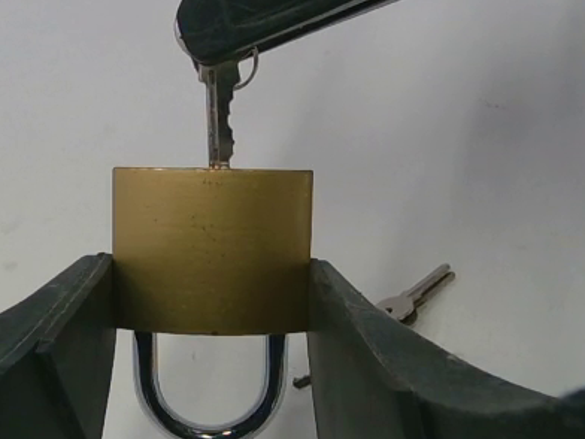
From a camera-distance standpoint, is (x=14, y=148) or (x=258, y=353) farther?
(x=14, y=148)

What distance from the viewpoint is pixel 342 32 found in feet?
1.31

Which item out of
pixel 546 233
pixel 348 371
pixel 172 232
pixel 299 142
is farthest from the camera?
pixel 299 142

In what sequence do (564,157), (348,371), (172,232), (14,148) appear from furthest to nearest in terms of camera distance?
(14,148) > (564,157) > (172,232) > (348,371)

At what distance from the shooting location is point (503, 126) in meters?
0.32

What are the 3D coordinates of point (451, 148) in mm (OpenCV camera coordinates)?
(82, -37, 313)

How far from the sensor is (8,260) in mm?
322

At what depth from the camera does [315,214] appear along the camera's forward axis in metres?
0.30

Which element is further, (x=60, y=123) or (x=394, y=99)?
(x=60, y=123)

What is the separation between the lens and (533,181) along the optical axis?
29.0cm

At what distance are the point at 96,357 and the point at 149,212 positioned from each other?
3.5cm

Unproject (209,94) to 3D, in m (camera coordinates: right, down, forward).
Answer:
(-0.020, -0.029, 0.136)

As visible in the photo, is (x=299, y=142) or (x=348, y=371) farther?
(x=299, y=142)

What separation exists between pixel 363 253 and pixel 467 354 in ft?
0.22

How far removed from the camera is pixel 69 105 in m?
0.41

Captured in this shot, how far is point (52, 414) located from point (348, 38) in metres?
0.34

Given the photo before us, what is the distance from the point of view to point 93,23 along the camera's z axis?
486 millimetres

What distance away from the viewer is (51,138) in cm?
39.0

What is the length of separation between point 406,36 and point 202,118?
142mm

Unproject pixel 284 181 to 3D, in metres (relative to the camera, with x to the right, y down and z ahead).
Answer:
(-0.002, -0.009, 0.139)

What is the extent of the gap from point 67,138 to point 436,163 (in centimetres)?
24.1

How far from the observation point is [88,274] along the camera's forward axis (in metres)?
0.12

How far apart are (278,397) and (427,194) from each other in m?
0.17
